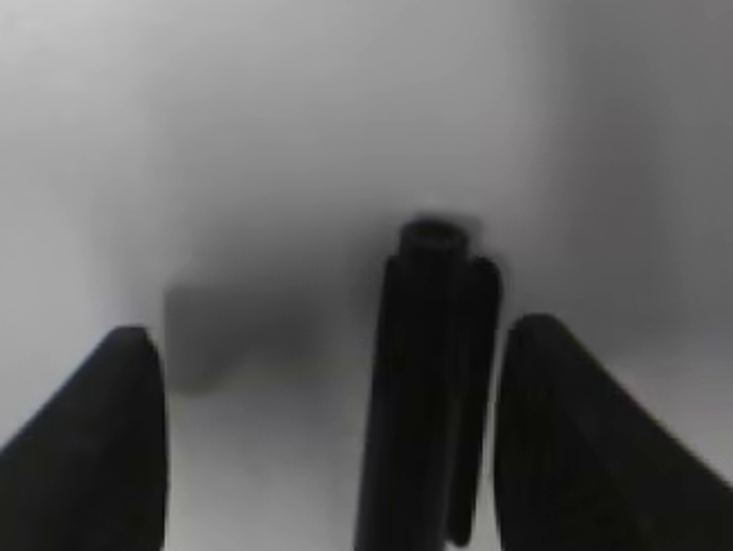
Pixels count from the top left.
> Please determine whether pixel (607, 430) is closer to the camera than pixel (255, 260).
yes
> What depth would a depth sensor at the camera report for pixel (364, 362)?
12.6 centimetres
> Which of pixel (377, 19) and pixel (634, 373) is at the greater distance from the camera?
pixel (634, 373)
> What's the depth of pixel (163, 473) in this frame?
11.8 centimetres
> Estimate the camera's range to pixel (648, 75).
11.3 centimetres
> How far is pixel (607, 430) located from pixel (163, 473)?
4.8 centimetres
